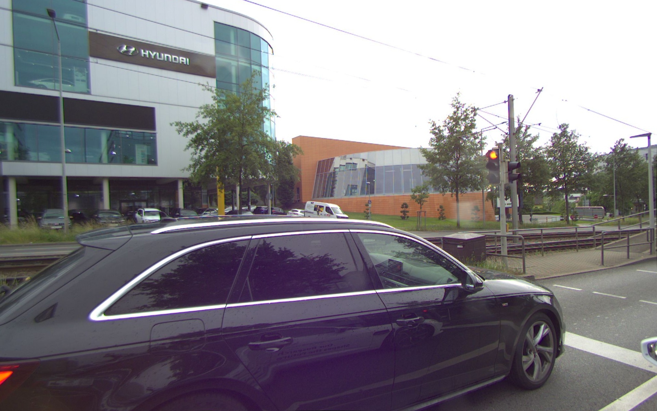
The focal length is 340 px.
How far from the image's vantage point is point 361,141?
72.4 metres

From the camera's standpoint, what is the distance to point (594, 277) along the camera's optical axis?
7.66 m

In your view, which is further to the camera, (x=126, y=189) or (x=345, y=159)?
(x=345, y=159)

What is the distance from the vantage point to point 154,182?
39.2 meters

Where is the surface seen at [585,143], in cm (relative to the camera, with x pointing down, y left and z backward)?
(-866, -3567, -4725)

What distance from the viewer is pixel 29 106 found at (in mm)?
26199

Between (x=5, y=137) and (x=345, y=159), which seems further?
(x=5, y=137)

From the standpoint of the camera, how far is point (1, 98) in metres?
25.3

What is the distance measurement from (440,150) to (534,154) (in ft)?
47.0

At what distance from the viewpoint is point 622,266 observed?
29.8 feet

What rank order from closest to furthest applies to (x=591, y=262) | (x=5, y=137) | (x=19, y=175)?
(x=591, y=262) < (x=19, y=175) < (x=5, y=137)

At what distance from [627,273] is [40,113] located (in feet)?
119

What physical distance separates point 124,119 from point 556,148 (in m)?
54.1

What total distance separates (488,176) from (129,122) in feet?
103

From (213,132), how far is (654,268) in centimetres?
2327

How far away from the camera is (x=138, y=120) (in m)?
30.2

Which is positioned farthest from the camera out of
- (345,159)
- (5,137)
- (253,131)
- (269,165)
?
(5,137)

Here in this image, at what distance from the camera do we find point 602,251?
1175cm

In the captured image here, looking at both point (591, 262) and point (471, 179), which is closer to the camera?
point (591, 262)

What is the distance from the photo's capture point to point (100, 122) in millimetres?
28592

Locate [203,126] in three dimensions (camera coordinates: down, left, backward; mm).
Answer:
(-5553, 9056, -23899)

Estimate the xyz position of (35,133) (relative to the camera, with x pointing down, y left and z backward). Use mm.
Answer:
(-5682, 23324, -26610)

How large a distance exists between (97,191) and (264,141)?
79.4 feet
